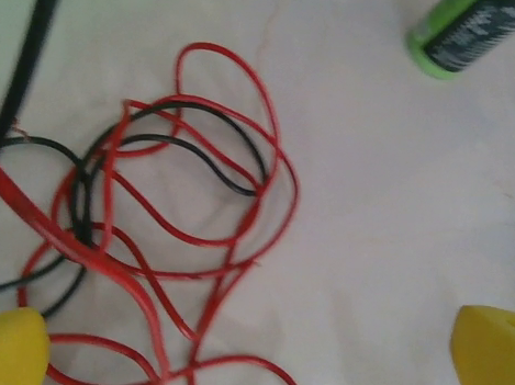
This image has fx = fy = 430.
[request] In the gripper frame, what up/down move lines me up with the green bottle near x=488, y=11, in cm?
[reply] up by 4.5
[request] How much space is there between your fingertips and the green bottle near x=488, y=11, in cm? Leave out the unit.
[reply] 26.6
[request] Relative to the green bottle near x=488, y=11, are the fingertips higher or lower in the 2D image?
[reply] lower
